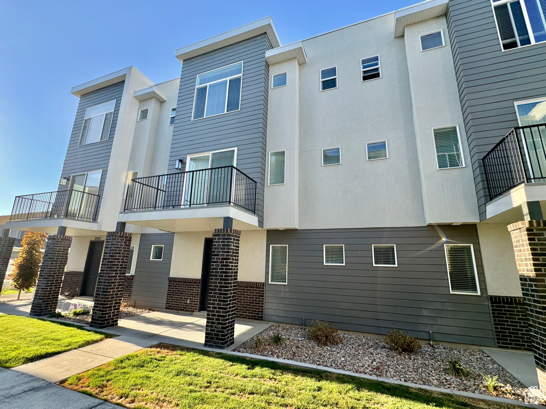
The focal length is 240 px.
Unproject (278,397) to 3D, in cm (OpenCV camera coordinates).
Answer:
(7, 279, 343)

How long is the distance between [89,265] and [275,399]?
12.1m

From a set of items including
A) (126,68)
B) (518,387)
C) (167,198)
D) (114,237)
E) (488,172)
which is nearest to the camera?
(518,387)

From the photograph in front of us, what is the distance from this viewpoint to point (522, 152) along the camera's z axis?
5.54 meters

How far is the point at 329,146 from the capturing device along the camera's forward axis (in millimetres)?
7961

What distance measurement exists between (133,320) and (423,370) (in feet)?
26.4

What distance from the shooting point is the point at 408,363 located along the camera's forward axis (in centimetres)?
475

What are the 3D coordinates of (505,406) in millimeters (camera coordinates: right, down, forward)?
(3249, 2832, 3328)

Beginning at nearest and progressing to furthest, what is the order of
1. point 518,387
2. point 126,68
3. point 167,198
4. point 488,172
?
point 518,387, point 488,172, point 167,198, point 126,68

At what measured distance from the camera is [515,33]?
6297 mm

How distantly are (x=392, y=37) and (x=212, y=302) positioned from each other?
992cm

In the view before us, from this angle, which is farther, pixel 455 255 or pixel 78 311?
pixel 78 311

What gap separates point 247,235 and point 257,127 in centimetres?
380

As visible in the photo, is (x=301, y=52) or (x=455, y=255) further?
(x=301, y=52)

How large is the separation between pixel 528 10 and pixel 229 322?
11.2m

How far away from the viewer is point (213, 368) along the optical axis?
14.4ft

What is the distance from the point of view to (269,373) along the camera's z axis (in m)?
4.20

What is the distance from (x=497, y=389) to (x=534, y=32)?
8.35 m

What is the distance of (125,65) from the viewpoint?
11352 millimetres

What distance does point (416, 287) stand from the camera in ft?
20.5

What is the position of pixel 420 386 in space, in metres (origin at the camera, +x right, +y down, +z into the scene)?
(2.39, 2.96, 3.86)

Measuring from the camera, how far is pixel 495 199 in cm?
518

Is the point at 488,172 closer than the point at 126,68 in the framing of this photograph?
Yes
